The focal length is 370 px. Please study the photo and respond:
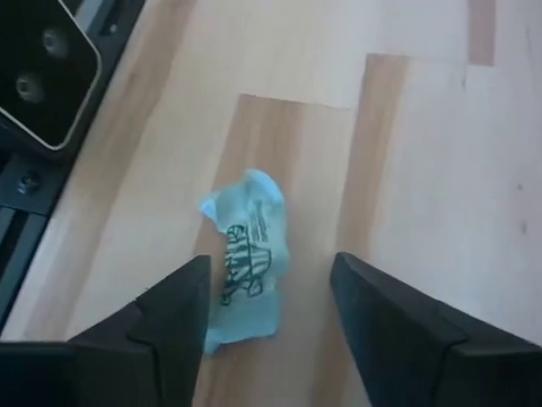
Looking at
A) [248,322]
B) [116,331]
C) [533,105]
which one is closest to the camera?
[116,331]

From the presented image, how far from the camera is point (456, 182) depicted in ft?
0.395

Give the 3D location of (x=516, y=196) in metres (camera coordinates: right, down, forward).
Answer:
(0.075, -0.002, 0.118)

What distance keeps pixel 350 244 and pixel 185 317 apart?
0.060 metres

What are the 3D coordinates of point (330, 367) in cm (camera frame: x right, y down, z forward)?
(1.6, 4.6, 10.4)

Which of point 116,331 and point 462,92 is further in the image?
point 462,92

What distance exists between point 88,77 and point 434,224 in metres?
0.126

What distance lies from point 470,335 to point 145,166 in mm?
108

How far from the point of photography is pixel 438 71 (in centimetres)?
13.5

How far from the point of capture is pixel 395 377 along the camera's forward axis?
7.6 cm

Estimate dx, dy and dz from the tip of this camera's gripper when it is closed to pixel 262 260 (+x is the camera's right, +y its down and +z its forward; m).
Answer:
(-0.004, -0.002, 0.000)

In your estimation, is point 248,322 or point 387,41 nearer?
point 248,322

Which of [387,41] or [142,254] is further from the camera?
[387,41]

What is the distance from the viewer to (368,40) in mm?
142

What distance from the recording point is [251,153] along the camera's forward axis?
5.06 inches

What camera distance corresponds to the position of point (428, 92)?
0.133 m

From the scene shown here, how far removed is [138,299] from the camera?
73 millimetres

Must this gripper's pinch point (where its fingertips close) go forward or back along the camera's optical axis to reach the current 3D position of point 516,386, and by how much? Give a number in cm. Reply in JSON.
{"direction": "back", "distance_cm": 6.1}

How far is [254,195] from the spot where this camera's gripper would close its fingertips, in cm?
2.5

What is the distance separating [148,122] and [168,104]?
10mm

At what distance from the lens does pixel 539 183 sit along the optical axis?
4.68 inches

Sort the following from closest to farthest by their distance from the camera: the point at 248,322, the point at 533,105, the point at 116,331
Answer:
1. the point at 116,331
2. the point at 248,322
3. the point at 533,105

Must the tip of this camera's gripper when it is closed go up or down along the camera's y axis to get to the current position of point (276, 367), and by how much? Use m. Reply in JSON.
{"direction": "down", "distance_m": 0.027}

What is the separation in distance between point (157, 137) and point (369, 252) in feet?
0.276

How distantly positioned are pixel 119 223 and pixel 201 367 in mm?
55

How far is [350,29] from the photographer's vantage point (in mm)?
144

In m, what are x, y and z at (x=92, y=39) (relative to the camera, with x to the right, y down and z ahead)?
(-0.075, -0.069, 0.147)
